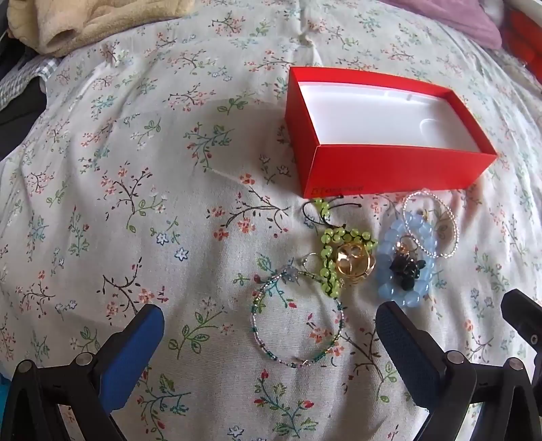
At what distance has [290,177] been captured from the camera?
19.3 cm

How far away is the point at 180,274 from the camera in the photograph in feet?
0.525

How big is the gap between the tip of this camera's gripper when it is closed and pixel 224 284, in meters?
0.040

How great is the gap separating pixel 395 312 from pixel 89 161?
30.0 centimetres

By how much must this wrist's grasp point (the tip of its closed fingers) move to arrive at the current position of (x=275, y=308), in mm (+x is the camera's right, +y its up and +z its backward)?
(3, -16, -22)

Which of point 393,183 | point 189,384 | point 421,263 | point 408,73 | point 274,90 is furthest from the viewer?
point 408,73

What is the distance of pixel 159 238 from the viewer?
0.169 m

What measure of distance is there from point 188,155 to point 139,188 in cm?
5.1

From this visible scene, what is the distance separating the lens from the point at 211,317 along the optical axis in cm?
14.8

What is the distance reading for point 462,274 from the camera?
0.165 m

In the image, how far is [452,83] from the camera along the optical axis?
266mm

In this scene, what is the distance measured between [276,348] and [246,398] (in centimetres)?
3.9

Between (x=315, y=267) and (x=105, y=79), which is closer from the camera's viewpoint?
(x=315, y=267)

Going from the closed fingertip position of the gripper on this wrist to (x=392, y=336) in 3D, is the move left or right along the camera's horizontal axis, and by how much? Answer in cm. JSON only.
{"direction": "right", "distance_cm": 5.1}

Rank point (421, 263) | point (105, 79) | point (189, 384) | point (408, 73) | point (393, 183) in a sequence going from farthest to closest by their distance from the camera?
point (105, 79)
point (408, 73)
point (393, 183)
point (421, 263)
point (189, 384)

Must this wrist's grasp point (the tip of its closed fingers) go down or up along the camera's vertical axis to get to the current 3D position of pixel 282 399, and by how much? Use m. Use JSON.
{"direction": "down", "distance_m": 0.070}

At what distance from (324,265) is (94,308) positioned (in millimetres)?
176

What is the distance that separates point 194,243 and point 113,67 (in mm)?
408

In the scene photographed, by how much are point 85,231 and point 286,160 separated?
189 millimetres

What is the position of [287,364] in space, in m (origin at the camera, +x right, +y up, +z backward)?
(0.010, -0.084, -0.137)

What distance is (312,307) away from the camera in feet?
0.510

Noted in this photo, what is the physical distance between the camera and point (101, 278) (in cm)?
15.7

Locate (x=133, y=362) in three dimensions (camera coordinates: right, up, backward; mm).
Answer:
(-51, -50, -72)

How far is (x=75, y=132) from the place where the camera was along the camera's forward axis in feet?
0.797

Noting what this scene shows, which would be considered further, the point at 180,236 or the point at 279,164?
the point at 279,164

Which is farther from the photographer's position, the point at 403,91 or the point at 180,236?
the point at 403,91

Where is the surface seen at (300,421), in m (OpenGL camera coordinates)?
(0.018, -0.121, -0.120)
